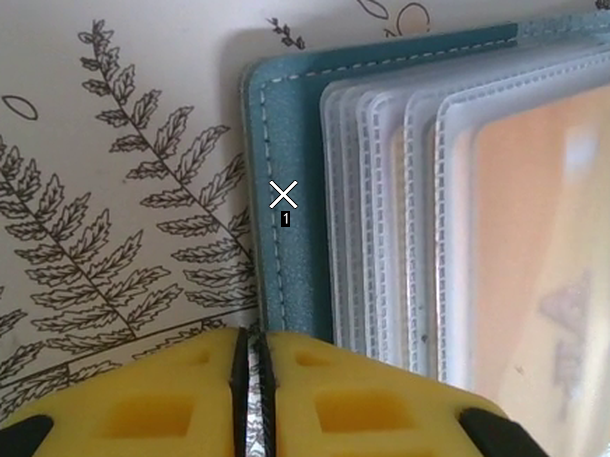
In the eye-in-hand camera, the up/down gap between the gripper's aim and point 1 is 1.1 inches up.
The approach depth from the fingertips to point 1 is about 0.3 inches.
